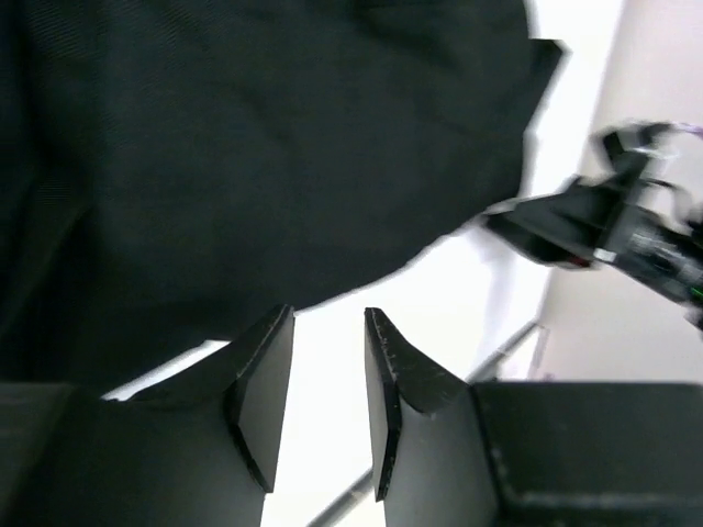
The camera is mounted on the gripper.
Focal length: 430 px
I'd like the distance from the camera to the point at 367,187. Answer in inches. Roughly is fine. 11 inches
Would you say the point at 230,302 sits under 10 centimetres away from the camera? Nope
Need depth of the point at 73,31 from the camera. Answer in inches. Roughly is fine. 5 inches
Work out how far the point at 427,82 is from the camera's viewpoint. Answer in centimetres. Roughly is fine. 29 centimetres
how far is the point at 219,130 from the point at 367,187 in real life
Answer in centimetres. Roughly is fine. 11 centimetres
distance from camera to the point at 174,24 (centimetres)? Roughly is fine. 16 centimetres
